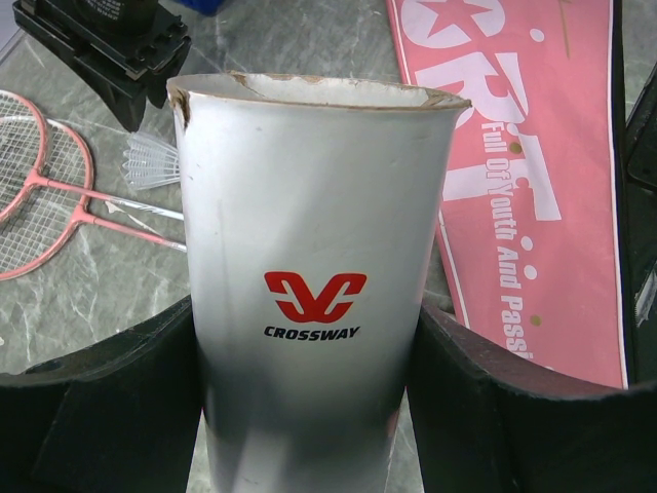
* **the spot at pixel (42, 146) distance from viewpoint:** 460 mm
* **the spot at pixel (417, 427) ↔ the spot at pixel (42, 146) distance:** 524 mm
* **camera range gap the spot at pixel (568, 150) over the spot at pixel (322, 228):** 278 mm
* **the spot at pixel (461, 125) depth estimate:** 359 mm
* **the spot at pixel (600, 241)/the spot at pixel (417, 427) farther from lens:** The spot at pixel (600, 241)
* **the spot at pixel (597, 337) depth (from camera):** 297 mm
* **Distance (the spot at pixel (322, 228), the spot at pixel (568, 150)):** 362 mm
